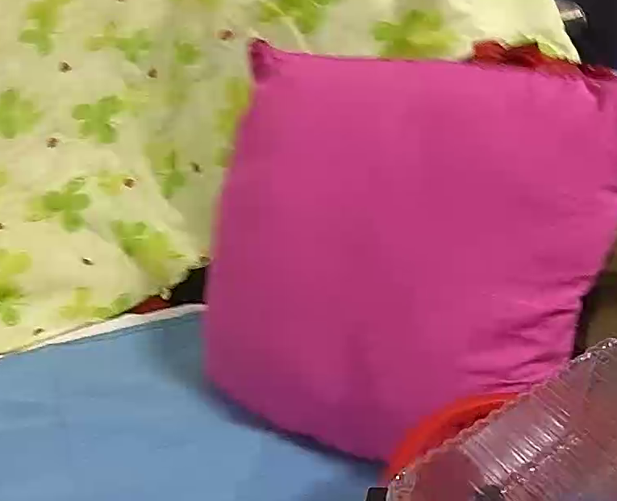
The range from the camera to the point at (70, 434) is 44.8 cm.
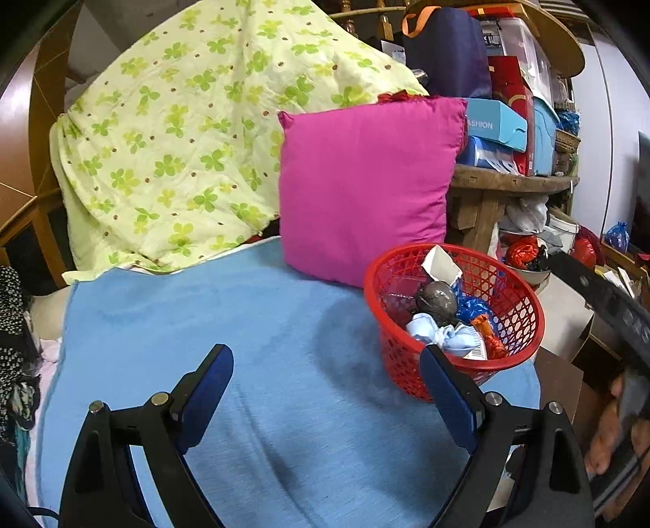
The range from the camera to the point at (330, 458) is 23.1 cm.
